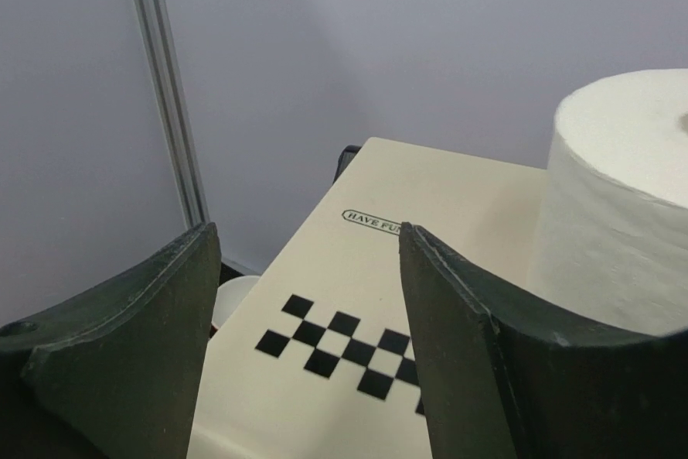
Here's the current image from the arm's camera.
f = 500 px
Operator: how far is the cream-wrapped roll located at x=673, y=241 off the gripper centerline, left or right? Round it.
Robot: Right 0.10 meters
